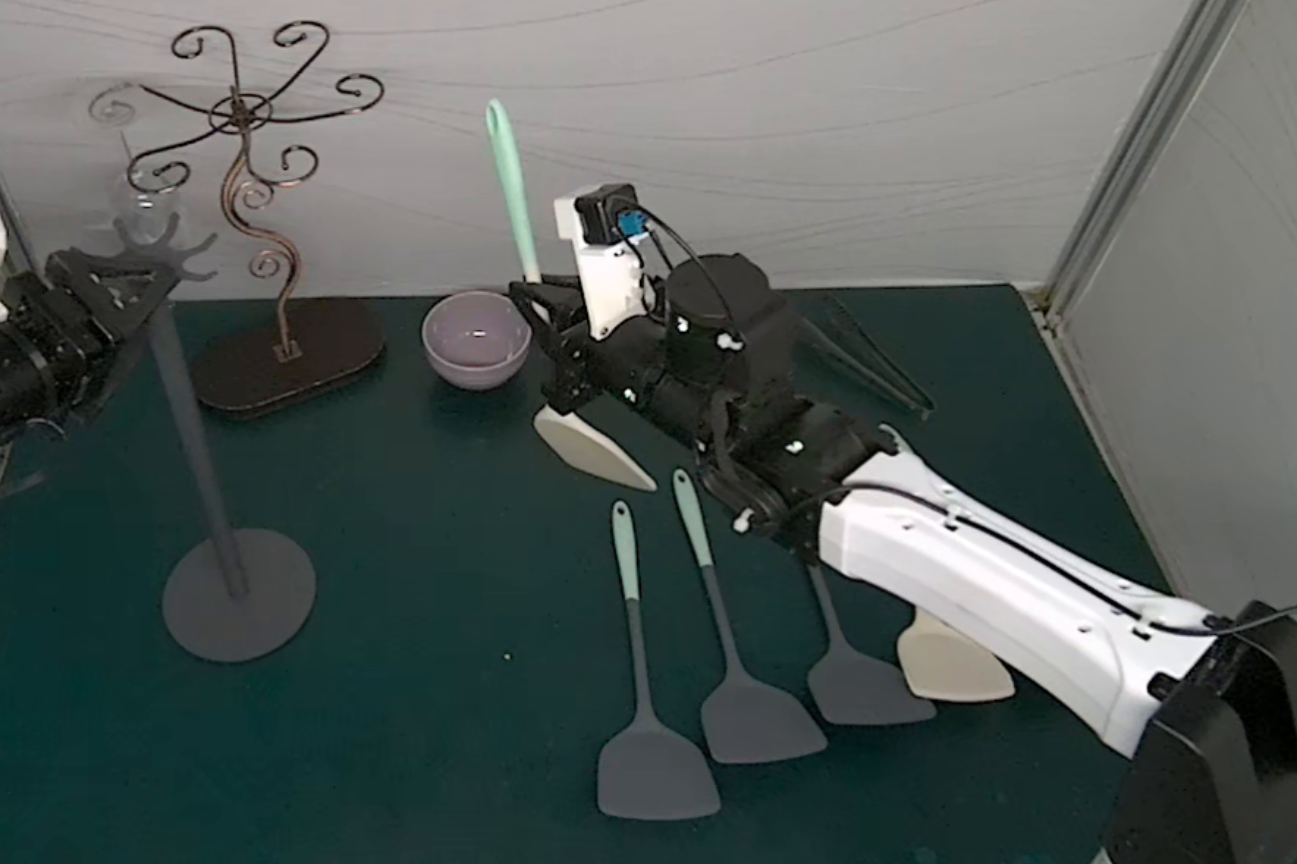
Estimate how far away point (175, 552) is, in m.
1.005
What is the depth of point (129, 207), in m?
1.004
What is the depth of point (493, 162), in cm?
71.5
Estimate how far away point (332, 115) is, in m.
0.889
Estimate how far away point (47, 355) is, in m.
0.611
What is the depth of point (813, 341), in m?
1.186
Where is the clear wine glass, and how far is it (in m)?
(115, 104), 0.937 m
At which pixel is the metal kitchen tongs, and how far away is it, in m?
(923, 404), 1.143 m
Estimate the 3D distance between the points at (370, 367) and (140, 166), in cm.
34.3
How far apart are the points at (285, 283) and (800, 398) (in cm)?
61.6
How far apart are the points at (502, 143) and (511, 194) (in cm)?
3.5
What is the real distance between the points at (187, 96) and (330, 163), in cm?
18.7
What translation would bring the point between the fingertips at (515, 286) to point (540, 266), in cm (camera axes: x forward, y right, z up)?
-1.7, 1.7, 1.3
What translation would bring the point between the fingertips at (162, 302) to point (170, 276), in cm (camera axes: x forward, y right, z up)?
-3.3, 1.6, 1.3
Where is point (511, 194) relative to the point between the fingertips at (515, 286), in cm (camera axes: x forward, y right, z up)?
-4.3, -0.3, 5.8
